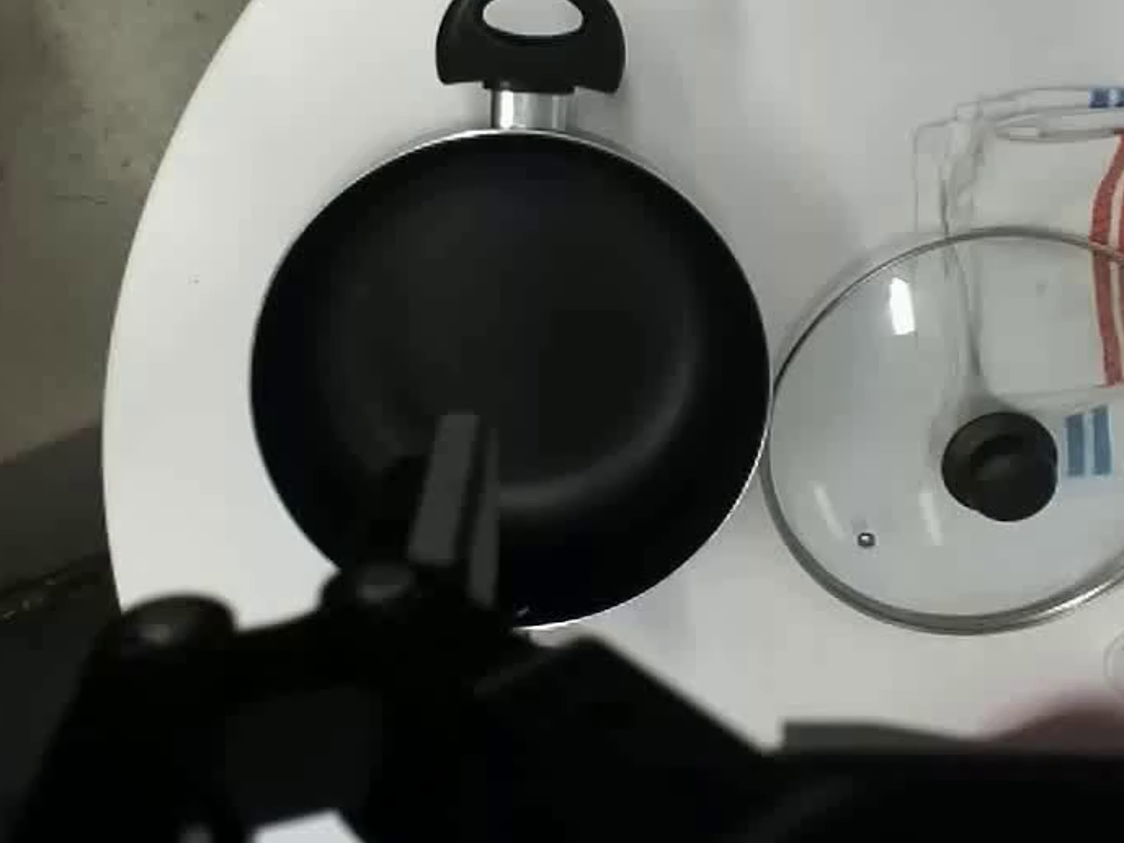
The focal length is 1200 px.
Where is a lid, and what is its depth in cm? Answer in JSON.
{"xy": [994, 370], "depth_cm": 63.9}
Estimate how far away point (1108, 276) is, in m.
0.624
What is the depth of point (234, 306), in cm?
67.3
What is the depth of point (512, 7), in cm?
57.3
